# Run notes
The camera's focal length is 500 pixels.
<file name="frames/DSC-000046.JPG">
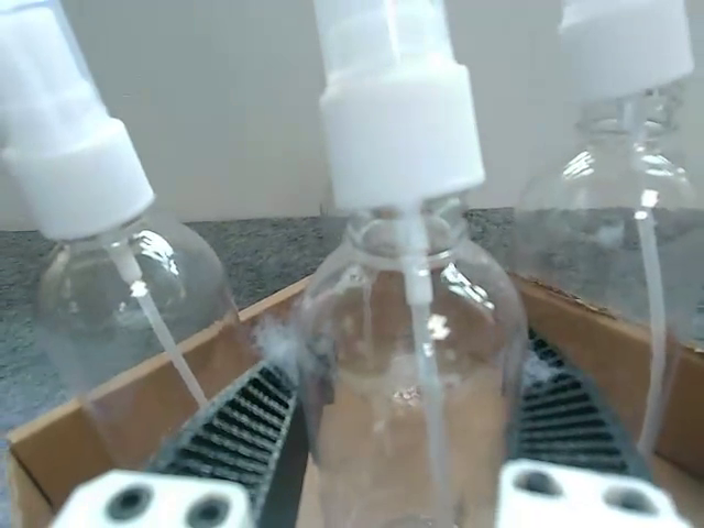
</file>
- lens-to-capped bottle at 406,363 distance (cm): 8.2
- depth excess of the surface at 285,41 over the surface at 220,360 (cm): 14.9
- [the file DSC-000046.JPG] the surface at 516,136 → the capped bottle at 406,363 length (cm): 24.1
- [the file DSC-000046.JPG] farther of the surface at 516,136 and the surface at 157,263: surface at 516,136
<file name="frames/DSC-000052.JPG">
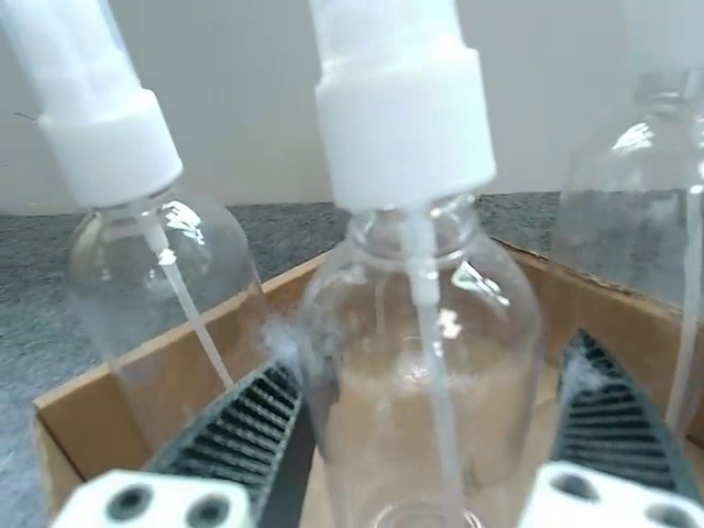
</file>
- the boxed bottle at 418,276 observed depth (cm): 8.2
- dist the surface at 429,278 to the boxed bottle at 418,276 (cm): 0.2
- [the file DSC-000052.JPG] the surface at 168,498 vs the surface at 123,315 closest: surface at 168,498
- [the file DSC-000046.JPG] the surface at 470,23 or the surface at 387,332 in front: surface at 387,332
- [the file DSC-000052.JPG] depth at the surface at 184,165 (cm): 35.5
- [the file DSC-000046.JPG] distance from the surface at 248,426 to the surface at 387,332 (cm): 3.2
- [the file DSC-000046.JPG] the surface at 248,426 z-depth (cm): 9.1
